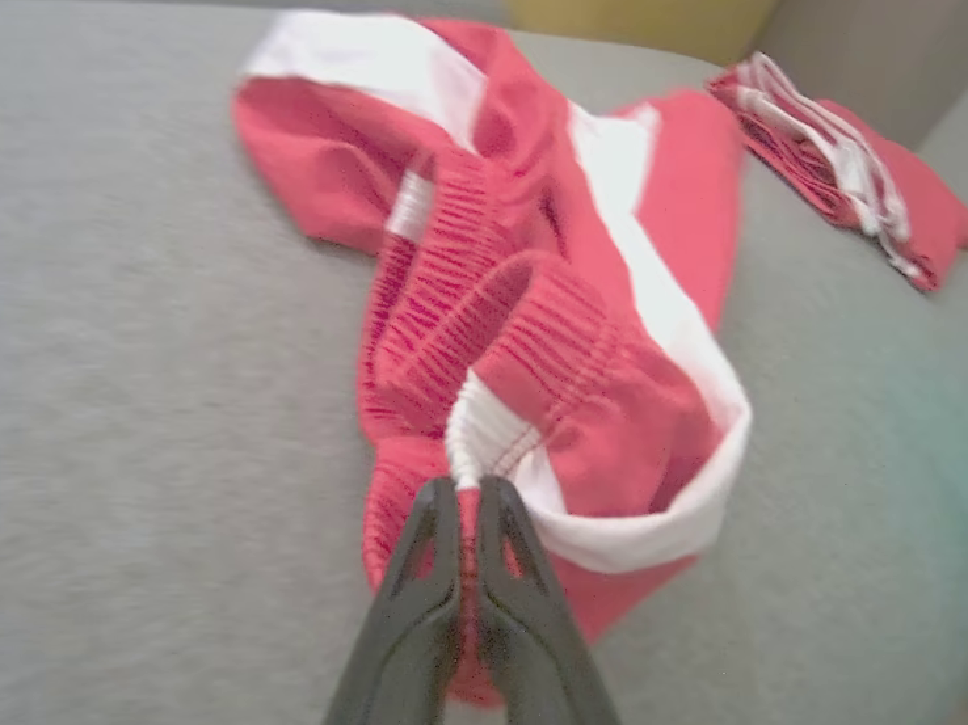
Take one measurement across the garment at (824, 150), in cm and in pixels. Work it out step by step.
Real span ~ 20.3 cm
Endpoints: (723, 74), (959, 253)
Span in the image = sqrt((959 - 723)**2 + (253 - 74)**2) = 296 px
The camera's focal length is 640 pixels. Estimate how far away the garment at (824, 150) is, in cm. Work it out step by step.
Distance from the camera = focal length * real span / span in the image = 640 * 20.3 / 296 = 43.9 cm
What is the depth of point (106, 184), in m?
0.216
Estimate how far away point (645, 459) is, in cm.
14.1
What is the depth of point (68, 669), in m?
0.131
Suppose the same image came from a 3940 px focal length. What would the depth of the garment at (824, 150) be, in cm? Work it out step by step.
Distance from the camera = focal length * real span / span in the image = 3940 * 20.3 / 296 = 270.2 cm
